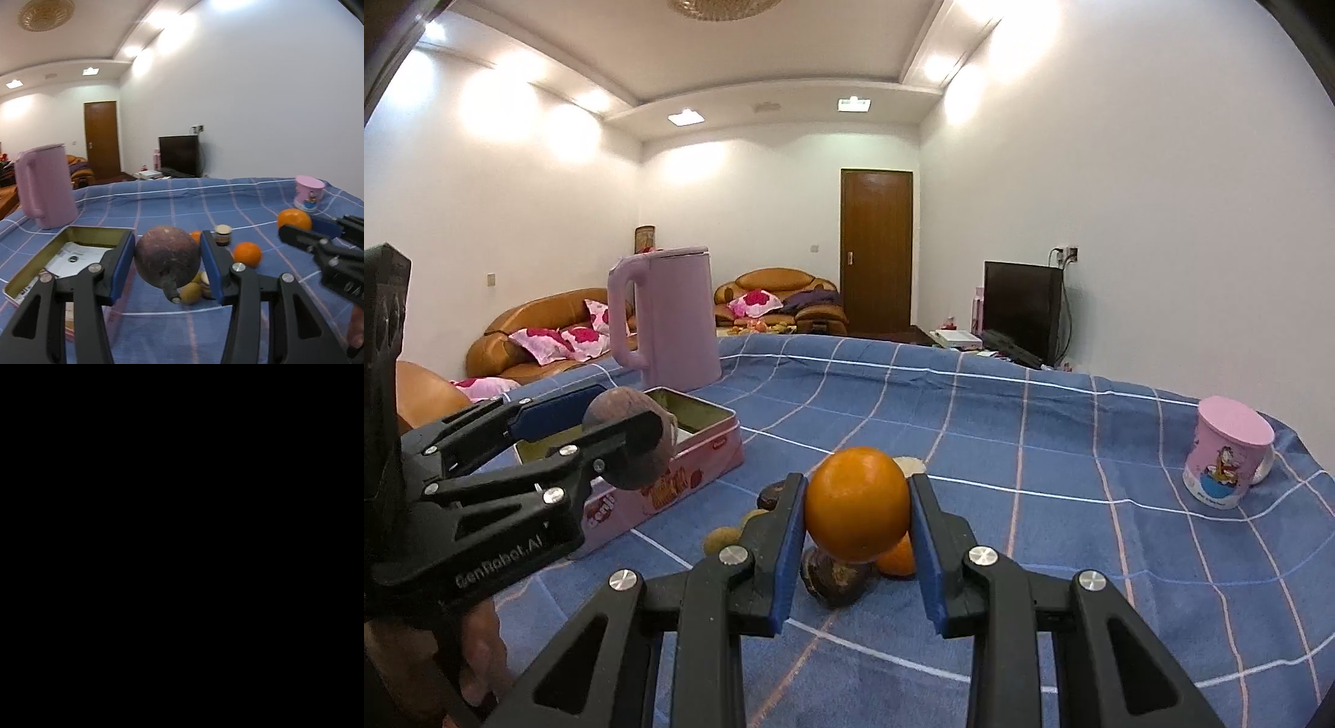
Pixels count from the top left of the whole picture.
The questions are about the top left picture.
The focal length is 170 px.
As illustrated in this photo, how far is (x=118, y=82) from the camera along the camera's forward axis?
12.805ft

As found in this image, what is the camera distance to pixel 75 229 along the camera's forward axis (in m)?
0.274

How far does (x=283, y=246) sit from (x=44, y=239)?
0.510 m

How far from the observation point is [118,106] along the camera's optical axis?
4.083 meters

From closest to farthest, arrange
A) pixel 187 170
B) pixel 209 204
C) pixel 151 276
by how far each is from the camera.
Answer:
pixel 151 276 → pixel 209 204 → pixel 187 170

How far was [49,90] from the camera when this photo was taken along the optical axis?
2827mm

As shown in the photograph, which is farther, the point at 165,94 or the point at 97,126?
the point at 97,126

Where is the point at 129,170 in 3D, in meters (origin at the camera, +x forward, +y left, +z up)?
(4.072, 1.287, 0.287)

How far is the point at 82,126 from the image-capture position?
11.795 feet

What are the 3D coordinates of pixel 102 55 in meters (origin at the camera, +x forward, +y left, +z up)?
(2.601, 1.586, 2.721)

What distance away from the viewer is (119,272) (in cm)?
7.3

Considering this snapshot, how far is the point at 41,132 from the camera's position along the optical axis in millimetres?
2937

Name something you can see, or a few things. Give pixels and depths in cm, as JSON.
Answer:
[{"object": "dark purple mangosteen", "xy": [168, 256], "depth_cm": 9.8}, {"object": "small dark jar", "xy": [222, 234], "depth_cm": 29.2}, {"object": "pink kettle", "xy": [44, 186], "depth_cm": 31.8}, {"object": "open pink tin", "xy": [31, 268], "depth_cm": 15.4}]

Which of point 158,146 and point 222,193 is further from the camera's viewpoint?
point 158,146

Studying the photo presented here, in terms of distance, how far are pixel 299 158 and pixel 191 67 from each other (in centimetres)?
152.7

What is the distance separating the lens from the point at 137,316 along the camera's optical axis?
152 millimetres

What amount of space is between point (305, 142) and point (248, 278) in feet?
4.091

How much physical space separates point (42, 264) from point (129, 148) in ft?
12.928
